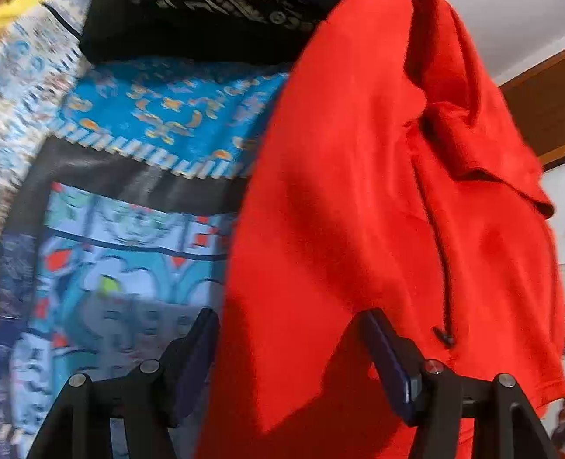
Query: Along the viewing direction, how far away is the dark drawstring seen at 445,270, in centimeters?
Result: 14.1 centimeters from the camera.
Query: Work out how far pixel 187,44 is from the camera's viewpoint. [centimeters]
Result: Roughly 17.4 centimeters.
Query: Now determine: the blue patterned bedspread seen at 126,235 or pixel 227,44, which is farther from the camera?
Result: Pixel 227,44 is further away.
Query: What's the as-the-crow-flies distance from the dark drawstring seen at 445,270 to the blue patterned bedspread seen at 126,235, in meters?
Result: About 0.194 meters.
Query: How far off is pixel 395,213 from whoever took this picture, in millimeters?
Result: 147 millimeters.
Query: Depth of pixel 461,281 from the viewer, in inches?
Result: Roughly 5.5 inches.
